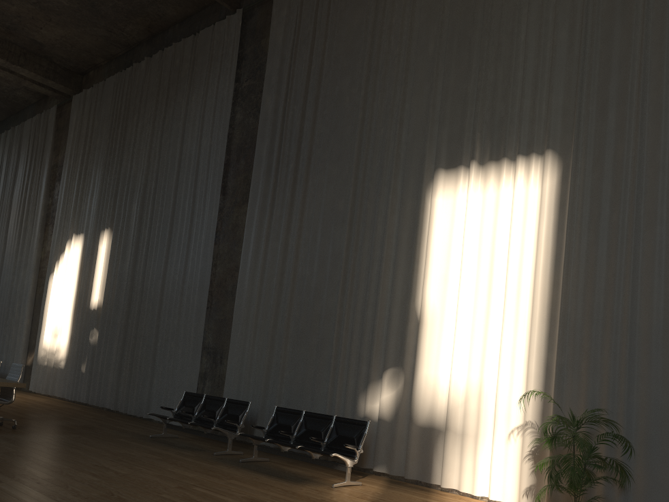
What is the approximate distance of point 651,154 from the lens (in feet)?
22.7

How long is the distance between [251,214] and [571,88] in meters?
5.94

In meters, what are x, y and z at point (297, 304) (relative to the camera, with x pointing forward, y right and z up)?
(10.06, -0.63, -0.89)

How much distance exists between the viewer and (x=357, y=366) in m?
8.94

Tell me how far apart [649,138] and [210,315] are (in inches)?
320

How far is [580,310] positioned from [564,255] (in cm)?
69

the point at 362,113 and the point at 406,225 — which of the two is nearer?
the point at 406,225

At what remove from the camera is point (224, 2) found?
518 inches

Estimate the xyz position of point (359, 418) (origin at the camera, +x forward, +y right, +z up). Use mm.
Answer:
(8638, 370, -2472)

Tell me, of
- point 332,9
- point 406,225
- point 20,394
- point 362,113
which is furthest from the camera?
point 20,394

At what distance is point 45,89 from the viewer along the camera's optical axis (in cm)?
1828

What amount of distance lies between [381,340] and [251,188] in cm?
439

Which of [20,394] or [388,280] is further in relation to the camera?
[20,394]

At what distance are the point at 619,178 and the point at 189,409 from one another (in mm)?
7413

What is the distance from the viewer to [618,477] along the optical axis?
6200 millimetres

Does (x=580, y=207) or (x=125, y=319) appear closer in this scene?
(x=580, y=207)

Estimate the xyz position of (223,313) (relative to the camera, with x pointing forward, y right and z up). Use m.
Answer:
(11.60, -2.17, -1.22)

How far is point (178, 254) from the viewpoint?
1279 cm

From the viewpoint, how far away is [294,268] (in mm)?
10254

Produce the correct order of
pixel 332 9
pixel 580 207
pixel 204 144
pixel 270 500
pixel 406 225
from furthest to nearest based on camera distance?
pixel 204 144 → pixel 332 9 → pixel 406 225 → pixel 580 207 → pixel 270 500

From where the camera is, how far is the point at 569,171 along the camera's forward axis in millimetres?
7490

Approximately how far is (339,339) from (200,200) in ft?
16.5

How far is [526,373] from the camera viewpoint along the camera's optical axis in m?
7.17
